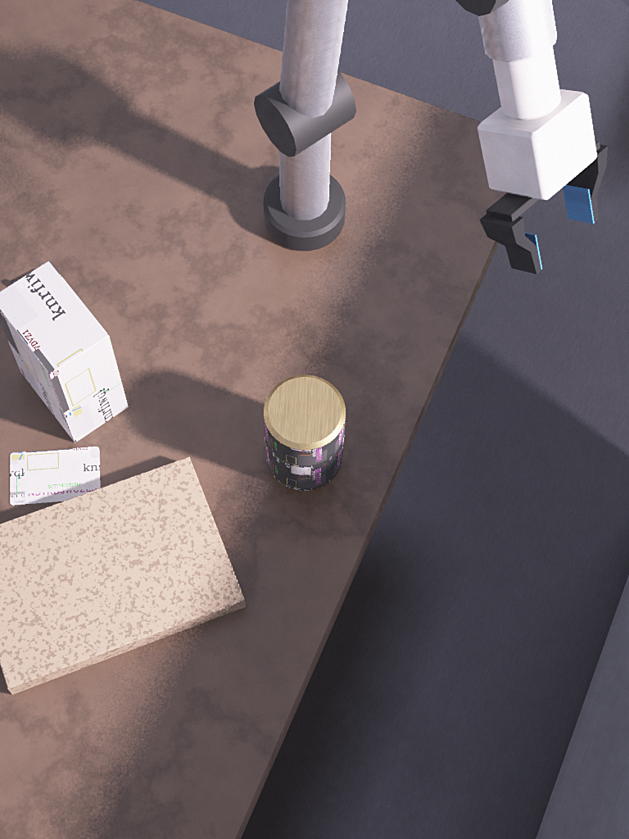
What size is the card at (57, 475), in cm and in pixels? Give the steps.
Physical size ≈ 8.5 cm
Opposite edges: (10, 479), (99, 472)
Size in pixels = √((99 - 10)² + (479 - 472)²) = 89 px
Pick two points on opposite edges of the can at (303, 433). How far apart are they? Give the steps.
Physical size ≈ 7.1 cm
Opposite edges: (264, 433), (344, 433)
Size in pixels = 344 - 264 = 80 px
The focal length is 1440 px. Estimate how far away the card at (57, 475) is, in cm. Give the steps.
Distance = focal length × physical size / size in pixels = 1440 × 8.5 / 89 = 137.5 cm
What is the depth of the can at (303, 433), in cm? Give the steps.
Distance = focal length × physical size / size in pixels = 1440 × 7.1 / 80 = 127.8 cm
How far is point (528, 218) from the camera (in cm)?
234.5
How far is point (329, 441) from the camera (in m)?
1.28
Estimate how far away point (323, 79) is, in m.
1.24
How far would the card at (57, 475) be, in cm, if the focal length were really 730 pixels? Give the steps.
Distance = focal length × physical size / size in pixels = 730 × 8.5 / 89 = 69.7 cm
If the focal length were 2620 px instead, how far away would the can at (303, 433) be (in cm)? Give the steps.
Distance = focal length × physical size / size in pixels = 2620 × 7.1 / 80 = 232.5 cm
